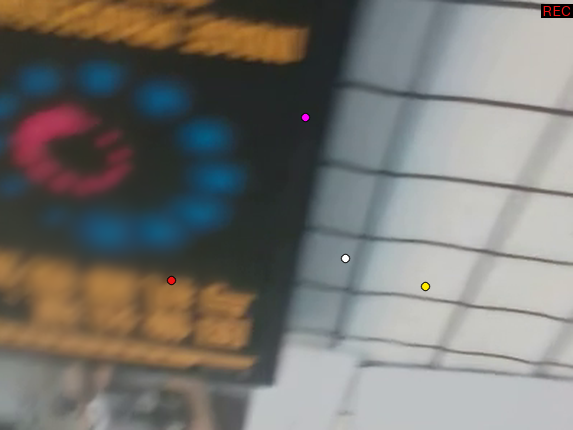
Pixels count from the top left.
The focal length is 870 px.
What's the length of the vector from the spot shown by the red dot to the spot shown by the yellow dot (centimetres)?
11.7
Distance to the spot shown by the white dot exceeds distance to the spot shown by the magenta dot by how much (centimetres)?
11.5
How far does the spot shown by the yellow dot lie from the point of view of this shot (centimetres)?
39.5
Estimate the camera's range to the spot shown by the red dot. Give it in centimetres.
34.9
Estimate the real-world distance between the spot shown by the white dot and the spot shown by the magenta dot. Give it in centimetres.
12.7
